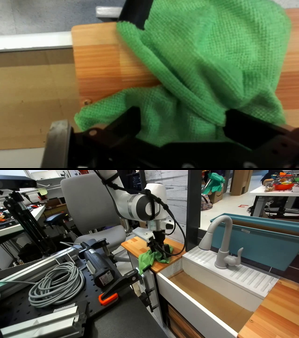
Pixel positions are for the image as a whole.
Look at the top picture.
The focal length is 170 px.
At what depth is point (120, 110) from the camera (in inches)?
5.52

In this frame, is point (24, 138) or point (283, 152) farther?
point (24, 138)

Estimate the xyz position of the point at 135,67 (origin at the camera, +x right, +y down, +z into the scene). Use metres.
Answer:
(-0.012, -0.015, 0.144)

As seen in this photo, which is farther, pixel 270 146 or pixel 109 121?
pixel 109 121

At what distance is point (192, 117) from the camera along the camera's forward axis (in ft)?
0.411

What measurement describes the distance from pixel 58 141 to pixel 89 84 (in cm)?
6.9

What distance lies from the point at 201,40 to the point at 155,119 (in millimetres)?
65

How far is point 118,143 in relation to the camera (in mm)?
90

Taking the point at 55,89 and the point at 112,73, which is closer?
the point at 112,73

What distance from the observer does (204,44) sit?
125 mm

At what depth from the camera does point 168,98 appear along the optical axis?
0.421 ft

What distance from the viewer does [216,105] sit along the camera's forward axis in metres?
0.125

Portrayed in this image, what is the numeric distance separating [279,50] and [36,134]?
0.320 meters

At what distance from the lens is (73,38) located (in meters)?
0.144

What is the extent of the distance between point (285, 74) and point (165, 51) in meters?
0.115

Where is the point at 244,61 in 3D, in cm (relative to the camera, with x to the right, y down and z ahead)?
(6.9, -1.7, 12.6)

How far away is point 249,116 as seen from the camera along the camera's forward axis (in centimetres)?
12.0

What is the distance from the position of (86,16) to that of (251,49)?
737 millimetres

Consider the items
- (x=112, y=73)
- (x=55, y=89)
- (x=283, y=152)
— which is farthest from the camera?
(x=55, y=89)

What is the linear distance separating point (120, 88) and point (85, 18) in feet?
2.260

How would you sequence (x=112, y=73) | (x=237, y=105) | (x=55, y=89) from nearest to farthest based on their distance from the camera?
(x=237, y=105) < (x=112, y=73) < (x=55, y=89)

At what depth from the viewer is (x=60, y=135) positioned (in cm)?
9.2

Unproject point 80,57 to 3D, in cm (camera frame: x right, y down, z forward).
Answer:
(-6.0, -2.3, 14.7)
